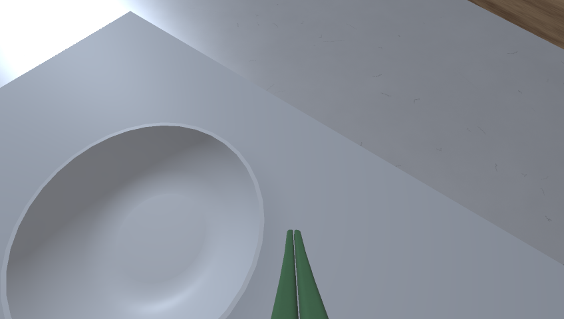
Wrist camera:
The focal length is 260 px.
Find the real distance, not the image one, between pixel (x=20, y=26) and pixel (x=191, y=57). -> 235 mm
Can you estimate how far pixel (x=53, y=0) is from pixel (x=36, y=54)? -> 112 mm
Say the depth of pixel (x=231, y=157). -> 204 mm
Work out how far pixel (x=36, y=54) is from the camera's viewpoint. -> 307 mm
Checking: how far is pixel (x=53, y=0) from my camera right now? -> 359 mm
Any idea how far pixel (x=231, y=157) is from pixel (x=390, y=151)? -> 148 mm
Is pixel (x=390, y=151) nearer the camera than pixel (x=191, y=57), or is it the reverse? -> pixel (x=390, y=151)
